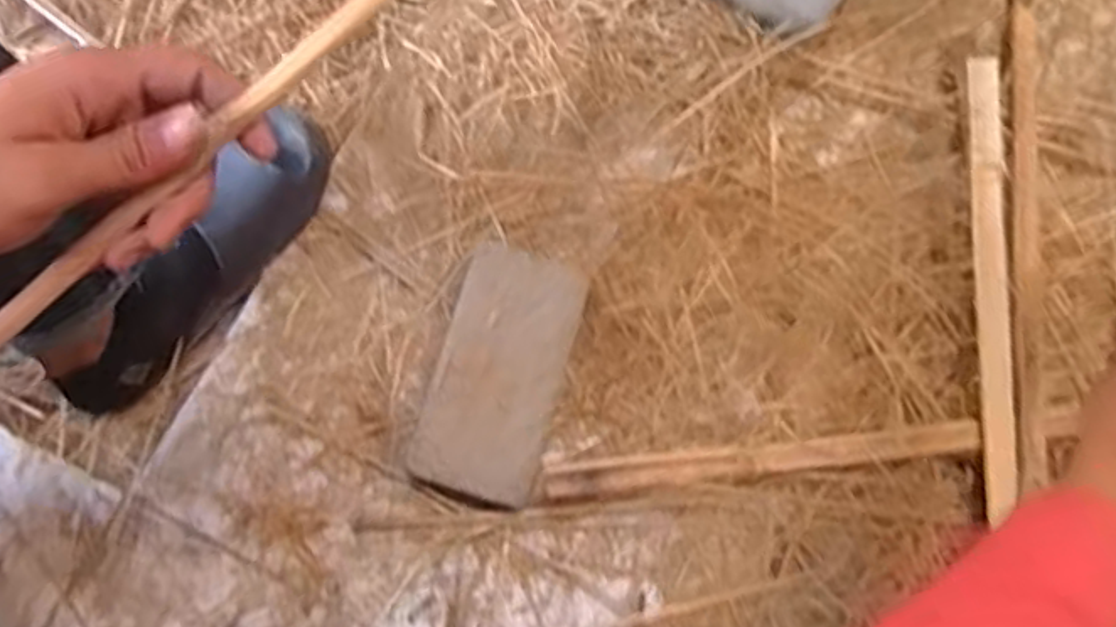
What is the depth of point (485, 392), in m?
0.784
